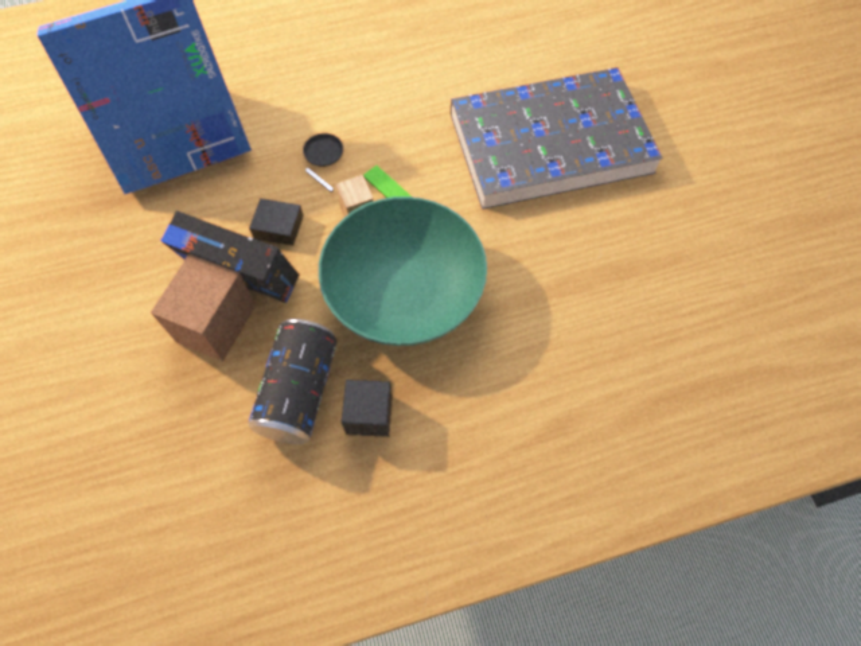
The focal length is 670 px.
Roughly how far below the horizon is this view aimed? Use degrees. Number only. 65
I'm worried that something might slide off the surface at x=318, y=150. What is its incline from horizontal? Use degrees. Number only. 1
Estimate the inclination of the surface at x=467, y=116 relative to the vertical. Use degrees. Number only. 90
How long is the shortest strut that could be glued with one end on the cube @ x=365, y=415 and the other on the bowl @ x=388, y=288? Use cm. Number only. 4.1
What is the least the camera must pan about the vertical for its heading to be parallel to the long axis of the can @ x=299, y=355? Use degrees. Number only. 11
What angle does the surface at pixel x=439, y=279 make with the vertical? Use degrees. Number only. 84
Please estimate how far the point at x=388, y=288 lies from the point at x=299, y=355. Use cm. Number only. 15.5
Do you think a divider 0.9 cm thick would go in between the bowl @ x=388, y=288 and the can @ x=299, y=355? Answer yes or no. Yes.
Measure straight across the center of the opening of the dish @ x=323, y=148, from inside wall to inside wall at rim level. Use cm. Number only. 5.1
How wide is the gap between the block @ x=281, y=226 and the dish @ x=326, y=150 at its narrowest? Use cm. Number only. 7.5
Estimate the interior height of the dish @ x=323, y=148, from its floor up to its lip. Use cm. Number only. 0.7
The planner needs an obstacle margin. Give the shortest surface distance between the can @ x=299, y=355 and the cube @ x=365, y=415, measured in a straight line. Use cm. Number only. 2.4
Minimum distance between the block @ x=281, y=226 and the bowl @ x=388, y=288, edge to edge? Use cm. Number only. 6.1
